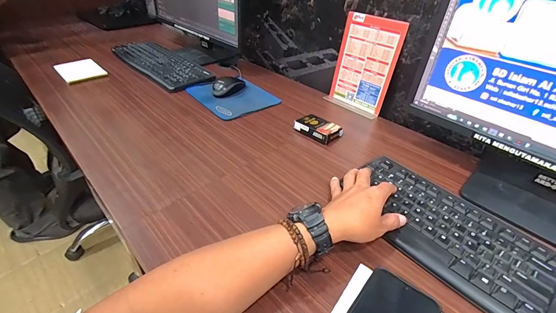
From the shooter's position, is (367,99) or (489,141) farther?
(367,99)

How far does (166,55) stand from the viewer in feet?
3.212

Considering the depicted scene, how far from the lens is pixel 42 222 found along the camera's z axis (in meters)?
1.225

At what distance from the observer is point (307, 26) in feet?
2.658

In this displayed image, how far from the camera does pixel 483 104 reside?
480mm

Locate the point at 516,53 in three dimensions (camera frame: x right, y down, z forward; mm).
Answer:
(346, -149, 426)

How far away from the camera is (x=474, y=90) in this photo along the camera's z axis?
48.2 centimetres

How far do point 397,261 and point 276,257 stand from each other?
0.602ft

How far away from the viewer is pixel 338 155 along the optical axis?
1.922ft

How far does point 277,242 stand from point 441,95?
41.5cm

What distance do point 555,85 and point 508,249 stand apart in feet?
0.773

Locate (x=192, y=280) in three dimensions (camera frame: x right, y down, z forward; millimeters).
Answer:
(-85, 123, 282)

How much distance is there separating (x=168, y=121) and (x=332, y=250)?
465 mm

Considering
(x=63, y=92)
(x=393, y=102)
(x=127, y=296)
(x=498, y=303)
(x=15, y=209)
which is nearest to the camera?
(x=127, y=296)

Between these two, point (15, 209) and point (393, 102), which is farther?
point (15, 209)

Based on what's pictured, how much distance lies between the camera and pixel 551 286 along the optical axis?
1.148 feet

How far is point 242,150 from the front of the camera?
56.8 cm

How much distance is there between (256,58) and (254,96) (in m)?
0.356

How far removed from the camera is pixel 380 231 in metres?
0.375

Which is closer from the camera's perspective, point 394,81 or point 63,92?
point 394,81

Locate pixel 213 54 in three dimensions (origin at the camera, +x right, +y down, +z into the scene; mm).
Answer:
(-227, -357, 1001)

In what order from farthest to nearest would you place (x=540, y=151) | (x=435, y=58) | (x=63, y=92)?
1. (x=63, y=92)
2. (x=435, y=58)
3. (x=540, y=151)

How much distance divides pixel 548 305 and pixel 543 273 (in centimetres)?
4.5
